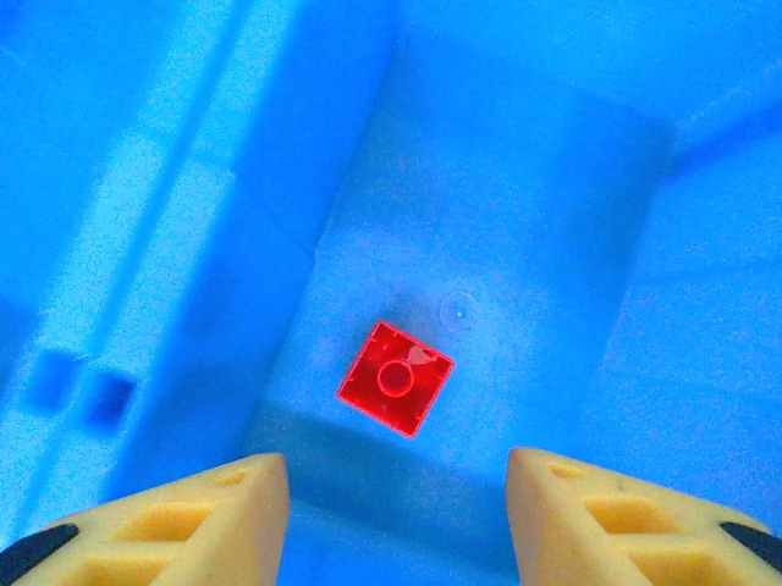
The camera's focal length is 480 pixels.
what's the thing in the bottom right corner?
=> It's a yellow gripper finger with cutouts in it and a black part at the edge.
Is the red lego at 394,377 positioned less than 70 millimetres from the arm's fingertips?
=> no
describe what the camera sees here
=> A red toy brick lies upside down in a blue plastic bin, with two yellow gripper fingers reaching in from the bottom of the frame.
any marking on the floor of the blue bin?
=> Yes, there's a small round molded mark with a dot in its center.
